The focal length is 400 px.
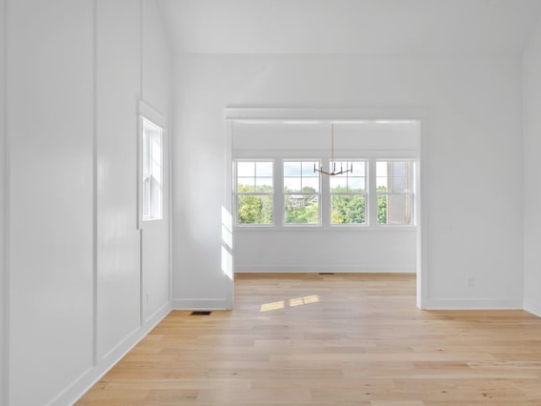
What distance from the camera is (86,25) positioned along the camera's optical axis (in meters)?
2.79

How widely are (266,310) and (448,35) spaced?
3.89m

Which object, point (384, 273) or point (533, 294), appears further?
point (384, 273)

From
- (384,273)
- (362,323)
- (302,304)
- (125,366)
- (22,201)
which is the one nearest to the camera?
(22,201)

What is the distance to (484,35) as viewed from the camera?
4.67 metres

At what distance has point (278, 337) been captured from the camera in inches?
151

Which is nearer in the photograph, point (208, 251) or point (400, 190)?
point (208, 251)

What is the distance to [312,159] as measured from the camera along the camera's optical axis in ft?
26.1

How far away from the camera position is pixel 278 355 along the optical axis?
335 cm

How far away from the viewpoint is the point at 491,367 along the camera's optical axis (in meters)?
3.08

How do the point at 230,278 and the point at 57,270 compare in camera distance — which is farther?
the point at 230,278

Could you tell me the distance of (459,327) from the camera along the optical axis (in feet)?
13.5

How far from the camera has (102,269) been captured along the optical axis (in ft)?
9.87

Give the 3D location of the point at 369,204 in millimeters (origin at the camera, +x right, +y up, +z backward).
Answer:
(1964, -29, -7976)

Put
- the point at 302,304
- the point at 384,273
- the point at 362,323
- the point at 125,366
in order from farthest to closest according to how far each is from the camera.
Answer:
the point at 384,273 > the point at 302,304 > the point at 362,323 > the point at 125,366

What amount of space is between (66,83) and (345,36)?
3.29 meters

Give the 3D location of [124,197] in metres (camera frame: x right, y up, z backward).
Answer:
(-1.24, 0.04, -3.45)

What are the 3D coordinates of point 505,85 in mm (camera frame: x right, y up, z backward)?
(2841, 1423, -4820)

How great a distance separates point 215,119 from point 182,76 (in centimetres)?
66

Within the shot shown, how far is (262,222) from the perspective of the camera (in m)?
8.00

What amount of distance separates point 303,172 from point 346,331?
4448 millimetres

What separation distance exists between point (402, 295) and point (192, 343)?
3.25m

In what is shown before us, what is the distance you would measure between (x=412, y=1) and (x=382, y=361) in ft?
12.2
